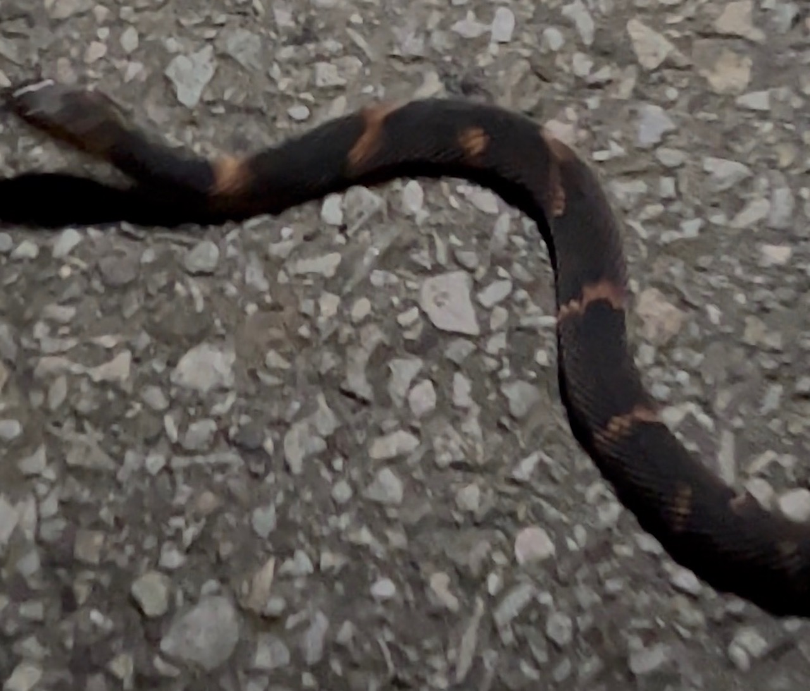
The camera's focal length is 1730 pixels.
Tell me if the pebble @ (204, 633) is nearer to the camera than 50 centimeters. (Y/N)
Y

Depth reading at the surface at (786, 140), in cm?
roughly 37.4 centimeters

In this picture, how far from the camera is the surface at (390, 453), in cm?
roughly 34.1 centimeters

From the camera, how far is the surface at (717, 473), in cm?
roughly 33.6 centimeters

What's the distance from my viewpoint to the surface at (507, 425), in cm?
roughly 34.3 centimeters

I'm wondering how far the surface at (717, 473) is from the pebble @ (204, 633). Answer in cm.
roughly 10.3 centimeters

